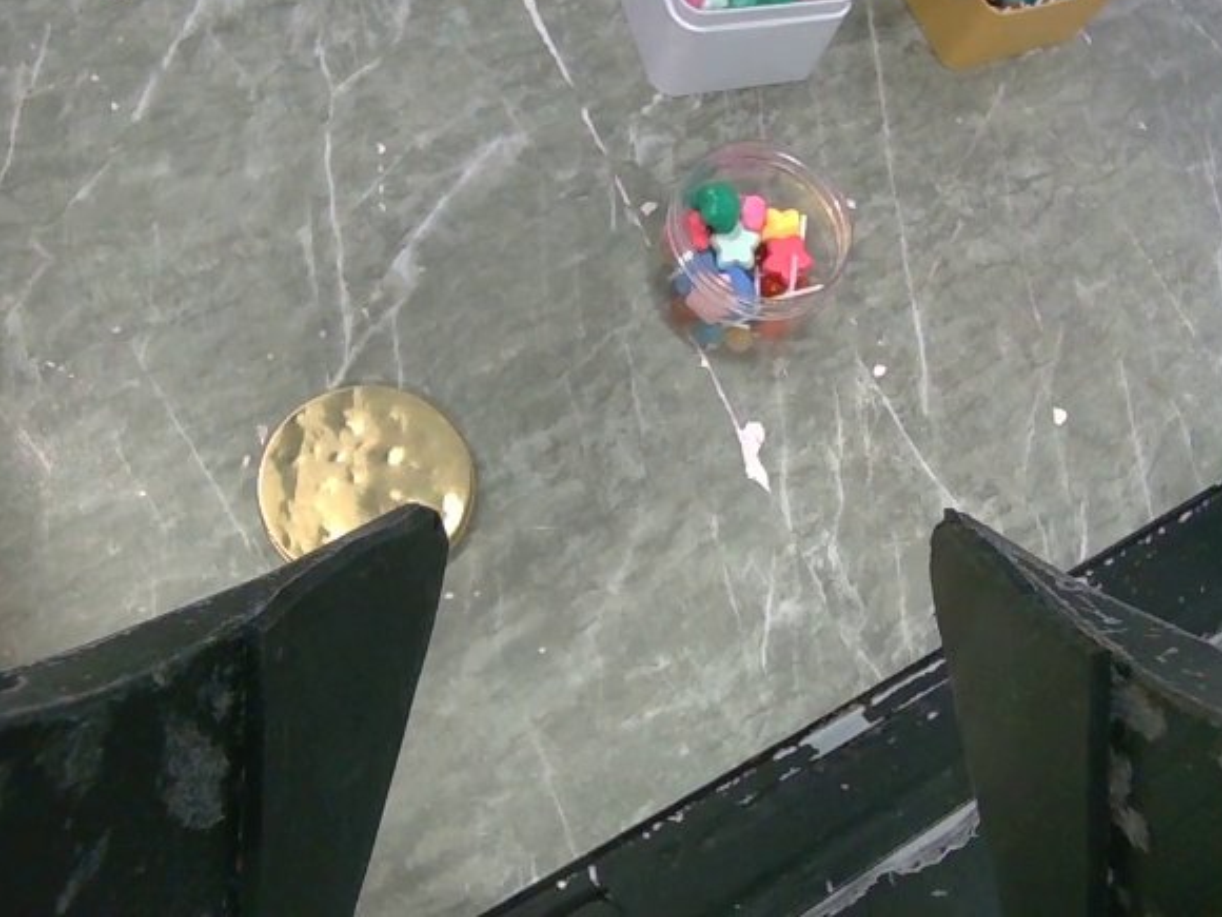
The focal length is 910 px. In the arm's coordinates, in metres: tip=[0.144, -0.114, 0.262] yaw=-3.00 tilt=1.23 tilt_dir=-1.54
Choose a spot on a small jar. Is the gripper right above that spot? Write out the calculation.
Small jar: pixel (738, 306)
Spot straight below the gripper: (523, 645)
Gap right in the picture ≈ 0.075 m
Gap up in the picture ≈ 0.141 m
Picture right, in the arm's axes = (cos(yaw), sin(yaw)) = (cos(-3.00), sin(-3.00)) = (-0.990, -0.141)
Picture up, in the arm's axes = (-sin(yaw), cos(yaw)) = (0.141, -0.990)
Move = gap right × picture right + gap up × picture up = 0.075 × (-0.990, -0.141) + 0.141 × (0.141, -0.990) = (-0.054, -0.150) m
Target = tip + move = (0.144, -0.114) + (-0.054, -0.150) = (0.090, -0.264) m
Length of the move = √((-0.054)² + (-0.150)²) = 0.159 m
Lined up (within 0.02 m)? 0.159 ≥ 0.02, so no
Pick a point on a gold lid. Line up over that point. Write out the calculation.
Gold lid: pixel (365, 454)
Spot straight below the gripper: (523, 645)
Gap right in the picture ≈ -0.070 m
Gap up in the picture ≈ 0.073 m
Picture right, in the arm's axes = (cos(yaw), sin(yaw)) = (cos(-3.00), sin(-3.00)) = (-0.990, -0.141)
Picture up, in the arm's axes = (-sin(yaw), cos(yaw)) = (0.141, -0.990)
Move = gap right × picture right + gap up × picture up = -0.070 × (-0.990, -0.141) + 0.073 × (0.141, -0.990) = (0.080, -0.062) m
Target = tip + move = (0.144, -0.114) + (0.080, -0.062) = (0.224, -0.176) m
Length of the move = √(0.080² + (-0.062)²) = 0.101 m
Lined up to begin with (within 0.02 m)? 0.101 ≥ 0.02, so no
